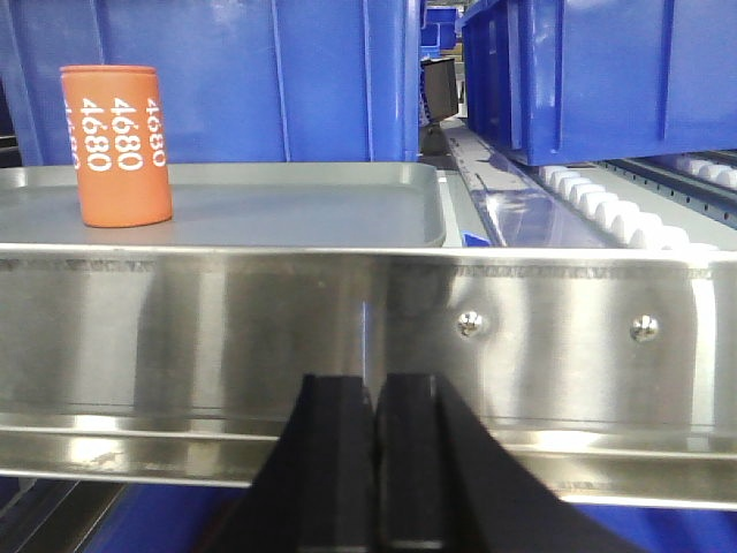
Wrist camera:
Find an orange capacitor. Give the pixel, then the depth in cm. (115, 143), 28.8 centimetres
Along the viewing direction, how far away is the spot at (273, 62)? 43.6 centimetres
